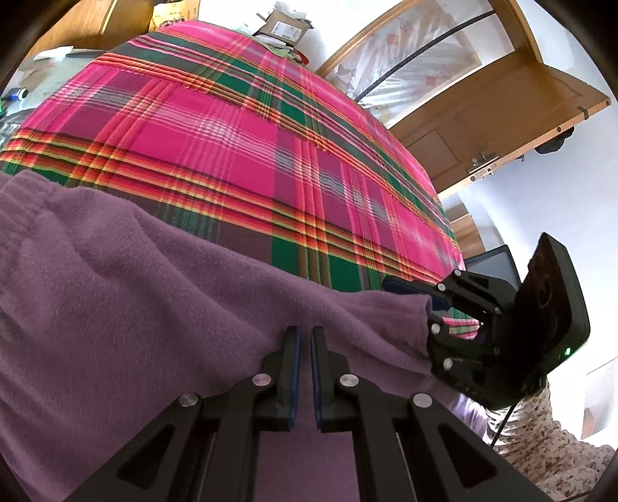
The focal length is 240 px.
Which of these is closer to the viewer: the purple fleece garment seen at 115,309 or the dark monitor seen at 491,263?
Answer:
The purple fleece garment.
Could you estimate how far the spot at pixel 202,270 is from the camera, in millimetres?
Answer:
95 millimetres.
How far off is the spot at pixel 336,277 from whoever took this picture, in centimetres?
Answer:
17.2 centimetres.
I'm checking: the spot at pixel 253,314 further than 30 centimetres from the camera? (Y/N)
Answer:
N.
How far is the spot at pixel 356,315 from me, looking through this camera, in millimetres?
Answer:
150 millimetres.
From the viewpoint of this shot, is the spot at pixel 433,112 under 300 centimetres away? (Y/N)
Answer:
Y.
